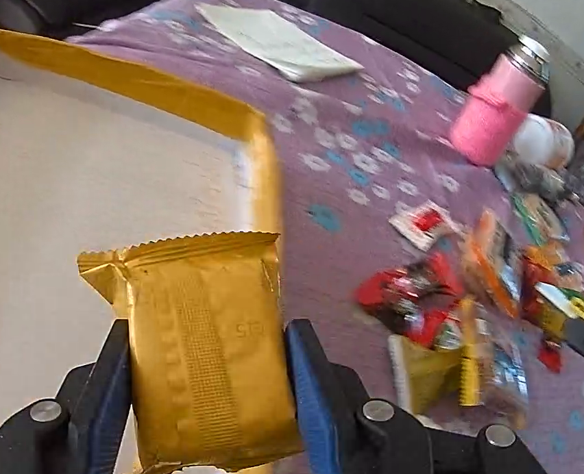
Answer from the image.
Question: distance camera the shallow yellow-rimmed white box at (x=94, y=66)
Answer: 0.274 m

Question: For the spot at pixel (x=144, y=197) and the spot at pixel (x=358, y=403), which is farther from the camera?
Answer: the spot at pixel (x=144, y=197)

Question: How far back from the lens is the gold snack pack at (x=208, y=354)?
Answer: 0.101 m

